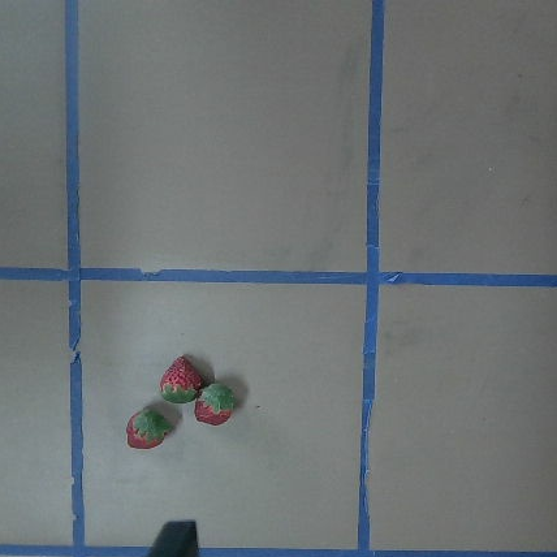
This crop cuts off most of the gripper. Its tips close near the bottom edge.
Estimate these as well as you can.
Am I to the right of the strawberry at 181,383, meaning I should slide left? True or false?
True.

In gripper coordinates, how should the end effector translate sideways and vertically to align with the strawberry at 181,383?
The alignment correction needed for the strawberry at 181,383 in the gripper's frame is 13.4 centimeters left and 2.9 centimeters down.

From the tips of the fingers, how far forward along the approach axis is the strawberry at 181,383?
The approach depth from the fingertips to the strawberry at 181,383 is about 31.2 centimeters.

